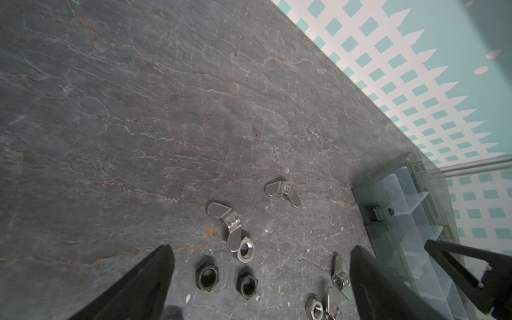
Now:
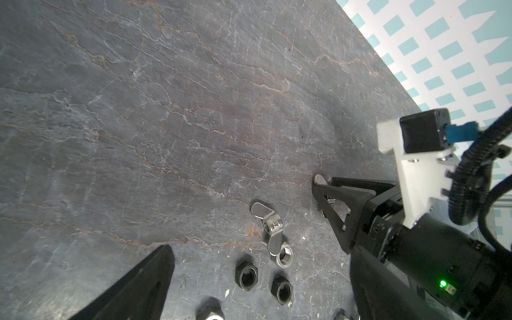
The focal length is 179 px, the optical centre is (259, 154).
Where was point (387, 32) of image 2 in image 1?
[329, 33]
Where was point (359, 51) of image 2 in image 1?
[306, 52]
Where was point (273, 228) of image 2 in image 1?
[230, 225]
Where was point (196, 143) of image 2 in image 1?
[141, 152]
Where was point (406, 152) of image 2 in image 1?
moved
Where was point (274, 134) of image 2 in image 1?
[227, 135]
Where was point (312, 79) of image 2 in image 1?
[262, 80]
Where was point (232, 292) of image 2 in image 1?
[194, 296]
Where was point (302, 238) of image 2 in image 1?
[265, 230]
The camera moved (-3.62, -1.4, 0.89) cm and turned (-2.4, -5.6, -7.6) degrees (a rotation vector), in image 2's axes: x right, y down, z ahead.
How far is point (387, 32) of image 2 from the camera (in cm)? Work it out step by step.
Match in image 1: (329, 33)
Lens distortion: small, but non-square pixels can throw off triangulation
Estimated depth: about 41.0 cm
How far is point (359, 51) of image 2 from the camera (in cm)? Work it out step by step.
Match in image 1: (306, 52)
Lens distortion: small, but non-square pixels can throw off triangulation
Estimated depth: about 38.0 cm
